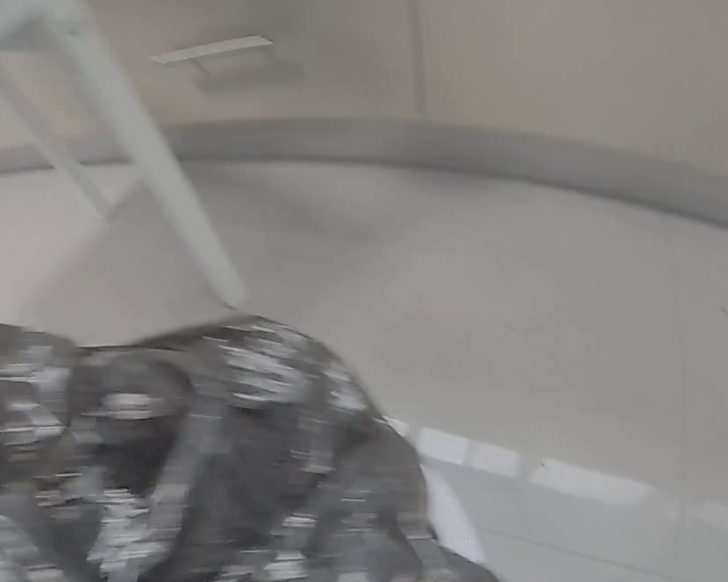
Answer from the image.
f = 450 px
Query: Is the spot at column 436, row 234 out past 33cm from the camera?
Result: Yes.
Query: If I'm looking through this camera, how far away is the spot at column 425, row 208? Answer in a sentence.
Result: The camera is 61.7cm from the spot at column 425, row 208.
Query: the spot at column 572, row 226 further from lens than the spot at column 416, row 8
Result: Yes.
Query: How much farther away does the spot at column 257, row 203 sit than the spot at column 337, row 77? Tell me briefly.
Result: Estimated 13.4cm.
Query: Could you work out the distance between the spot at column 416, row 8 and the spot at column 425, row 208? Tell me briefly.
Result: Just about 24.8cm.
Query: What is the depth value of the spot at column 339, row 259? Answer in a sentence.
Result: The depth is 57.7cm.
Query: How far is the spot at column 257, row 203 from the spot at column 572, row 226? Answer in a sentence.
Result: The distance is about 41.9cm.
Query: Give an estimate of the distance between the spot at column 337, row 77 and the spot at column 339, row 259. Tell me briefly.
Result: Approximately 21.3cm.
